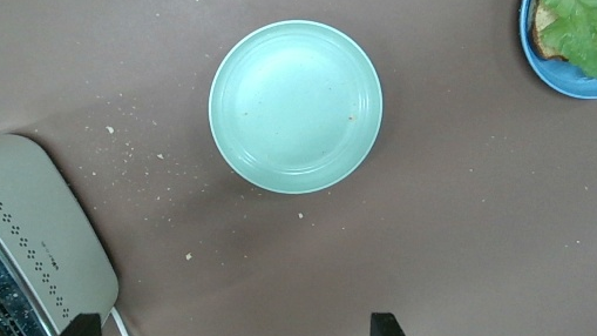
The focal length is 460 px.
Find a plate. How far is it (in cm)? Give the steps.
Location: (294, 103)
Endpoints: (295, 20), (295, 193)
Size in the image = 193 - 20 = 173 px
Real size ≈ 19.9 cm
Depth = focal length × real size / size in the image = 460 × 19.9 / 173 = 52.9 cm
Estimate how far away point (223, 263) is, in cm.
57.9
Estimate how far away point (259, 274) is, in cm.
58.5
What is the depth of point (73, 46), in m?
0.51
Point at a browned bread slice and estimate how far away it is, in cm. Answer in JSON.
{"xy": [545, 17], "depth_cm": 49.8}
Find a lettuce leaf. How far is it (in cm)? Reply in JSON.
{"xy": [595, 28], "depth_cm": 47.7}
